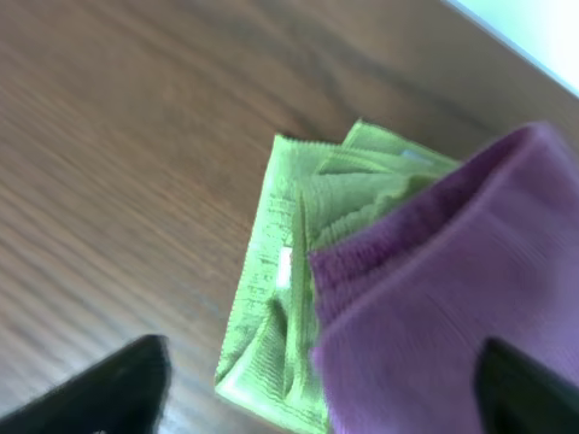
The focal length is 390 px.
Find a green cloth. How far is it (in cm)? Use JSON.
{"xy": [334, 186], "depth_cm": 19.2}
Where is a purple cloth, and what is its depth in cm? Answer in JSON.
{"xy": [498, 259], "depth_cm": 15.8}
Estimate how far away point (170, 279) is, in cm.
21.6
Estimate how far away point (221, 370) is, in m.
0.19
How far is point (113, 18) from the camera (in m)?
0.24
